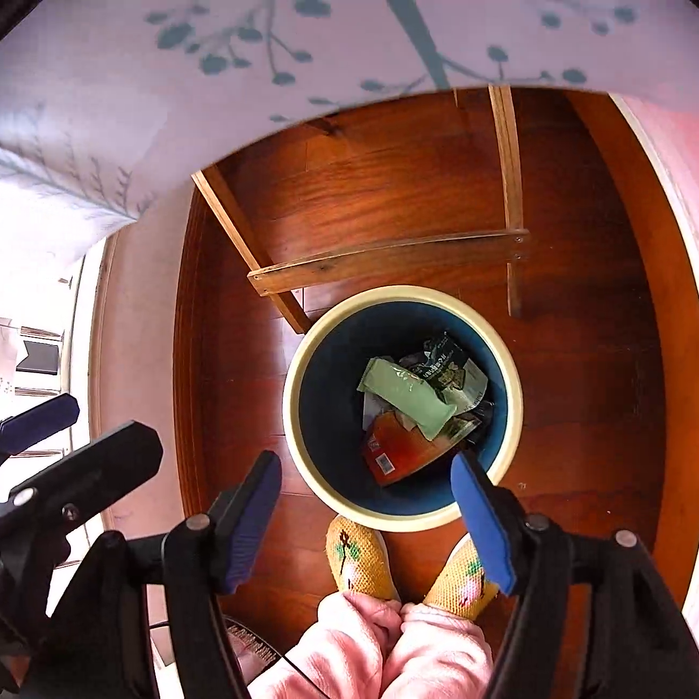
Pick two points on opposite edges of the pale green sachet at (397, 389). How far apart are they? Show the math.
Physical size ~ 12.4 cm
Opposite edges: (366, 367), (444, 423)
Apparent size = sqrt((444 - 366)**2 + (423 - 367)**2) = 96 px
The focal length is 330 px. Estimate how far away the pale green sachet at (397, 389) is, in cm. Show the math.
Distance from the camera = focal length * physical size / apparent size = 330 * 12.4 / 96 = 42.6 cm
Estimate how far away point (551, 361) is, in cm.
47.9
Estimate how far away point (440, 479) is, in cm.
40.0
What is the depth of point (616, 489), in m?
0.418
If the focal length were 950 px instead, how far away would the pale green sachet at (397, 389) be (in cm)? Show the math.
Distance from the camera = focal length * physical size / apparent size = 950 * 12.4 / 96 = 122.7 cm
